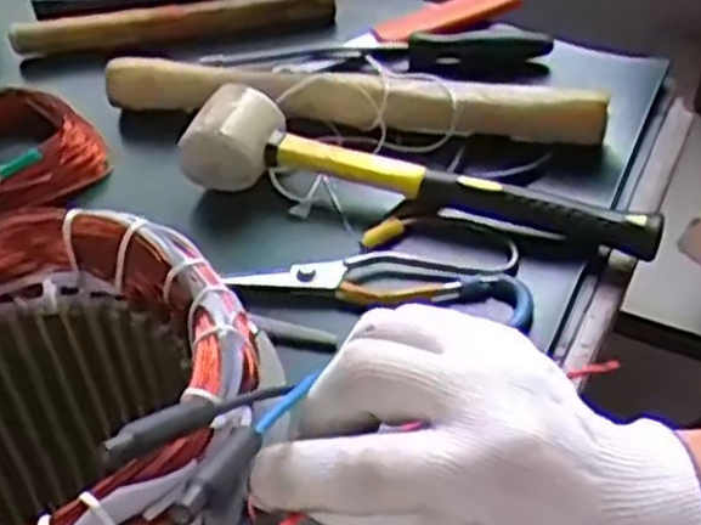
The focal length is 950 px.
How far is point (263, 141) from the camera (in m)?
0.535
